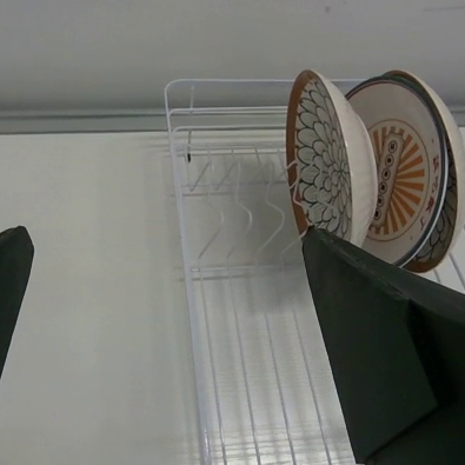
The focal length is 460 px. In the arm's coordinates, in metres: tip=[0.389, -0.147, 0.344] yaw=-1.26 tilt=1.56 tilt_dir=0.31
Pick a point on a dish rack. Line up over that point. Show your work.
Dish rack: at (241, 290)
Going straight down, the gripper lands at: (138, 441)
Offset right in the picture ≈ 0.105 m
Offset up in the picture ≈ 0.147 m
Picture right, in the arm's axes = (cos(yaw), sin(yaw)) = (cos(-1.26), sin(-1.26)) = (0.306, -0.952)
Picture up, in the arm's axes = (-sin(yaw), cos(yaw)) = (0.952, 0.306)
Move = offset right × picture right + offset up × picture up = 0.105 × (0.306, -0.952) + 0.147 × (0.952, 0.306) = (0.172, -0.055) m
Target = tip + move = (0.389, -0.147) + (0.172, -0.055) = (0.561, -0.202) m
Length of the move = √(0.172² + (-0.055)²) = 0.181 m
Lined up to begin with (within 0.02 m)? 0.181 ≥ 0.02, so no
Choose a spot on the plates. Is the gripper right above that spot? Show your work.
Plates: at (371, 177)
Going straight down, the gripper lands at: (138, 441)
Offset right in the picture ≈ 0.178 m
Offset up in the picture ≈ 0.161 m
Picture right, in the arm's axes = (cos(yaw), sin(yaw)) = (cos(-1.26), sin(-1.26)) = (0.306, -0.952)
Picture up, in the arm's axes = (-sin(yaw), cos(yaw)) = (0.952, 0.306)
Move = offset right × picture right + offset up × picture up = 0.178 × (0.306, -0.952) + 0.161 × (0.952, 0.306) = (0.208, -0.120) m
Target = tip + move = (0.389, -0.147) + (0.208, -0.120) = (0.597, -0.267) m
Length of the move = √(0.208² + (-0.120)²) = 0.240 m
Lined up (within 0.02 m)? 0.240 ≥ 0.02, so no
